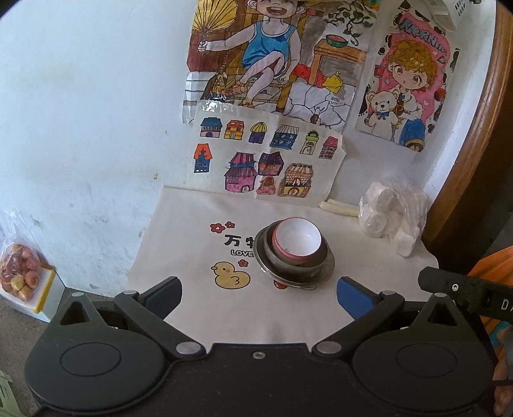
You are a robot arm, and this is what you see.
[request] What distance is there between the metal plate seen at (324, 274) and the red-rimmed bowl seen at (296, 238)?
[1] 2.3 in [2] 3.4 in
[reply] 2
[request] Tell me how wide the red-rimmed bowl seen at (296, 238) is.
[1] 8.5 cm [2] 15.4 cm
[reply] 1
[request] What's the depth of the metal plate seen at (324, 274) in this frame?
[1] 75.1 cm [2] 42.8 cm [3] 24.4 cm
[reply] 2
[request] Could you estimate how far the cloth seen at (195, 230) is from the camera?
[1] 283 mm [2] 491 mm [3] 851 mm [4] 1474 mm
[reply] 2
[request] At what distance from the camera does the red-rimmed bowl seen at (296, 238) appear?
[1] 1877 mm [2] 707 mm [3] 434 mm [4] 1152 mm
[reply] 3
